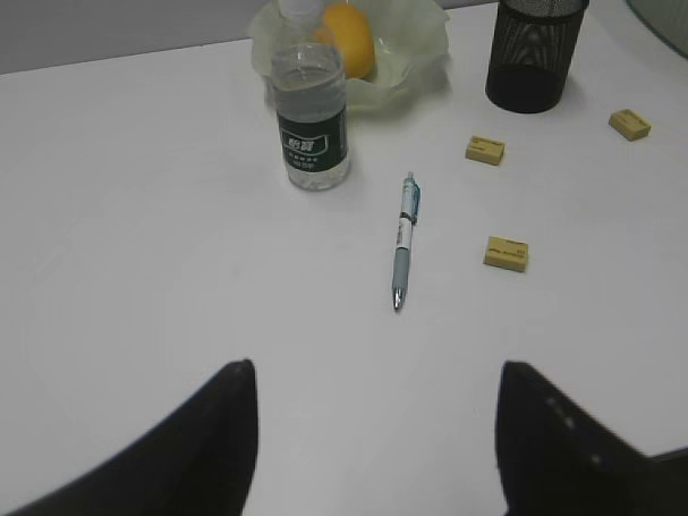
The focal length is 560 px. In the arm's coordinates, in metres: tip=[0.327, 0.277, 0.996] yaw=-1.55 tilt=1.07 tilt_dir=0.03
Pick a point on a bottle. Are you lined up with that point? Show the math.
Bottle: at (308, 76)
Going straight down, the gripper lands: below the picture
Offset right in the picture ≈ -0.049 m
Offset up in the picture ≈ 0.319 m
Picture right, in the arm's axes = (cos(yaw), sin(yaw)) = (cos(-1.55), sin(-1.55)) = (0.021, -1.000)
Picture up, in the arm's axes = (-sin(yaw), cos(yaw)) = (1.000, 0.021)
Move = offset right × picture right + offset up × picture up = -0.049 × (0.021, -1.000) + 0.319 × (1.000, 0.021) = (0.318, 0.056) m
New position = tip + move = (0.327, 0.277) + (0.318, 0.056) = (0.645, 0.333) m
Length of the move = √(0.318² + 0.056²) = 0.323 m
Lined up (within 0.02 m)? 0.323 ≥ 0.02, so no
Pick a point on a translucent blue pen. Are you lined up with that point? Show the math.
Translucent blue pen: at (412, 192)
Going straight down, the gripper lands: below the picture
Offset right in the picture ≈ 0.033 m
Offset up in the picture ≈ 0.306 m
Picture right, in the arm's axes = (cos(yaw), sin(yaw)) = (cos(-1.55), sin(-1.55)) = (0.021, -1.000)
Picture up, in the arm's axes = (-sin(yaw), cos(yaw)) = (1.000, 0.021)
Move = offset right × picture right + offset up × picture up = 0.033 × (0.021, -1.000) + 0.306 × (1.000, 0.021) = (0.307, -0.027) m
New position = tip + move = (0.327, 0.277) + (0.307, -0.027) = (0.634, 0.250) m
Length of the move = √(0.307² + (-0.027)²) = 0.308 m
Lined up (within 0.02 m)? 0.308 ≥ 0.02, so no
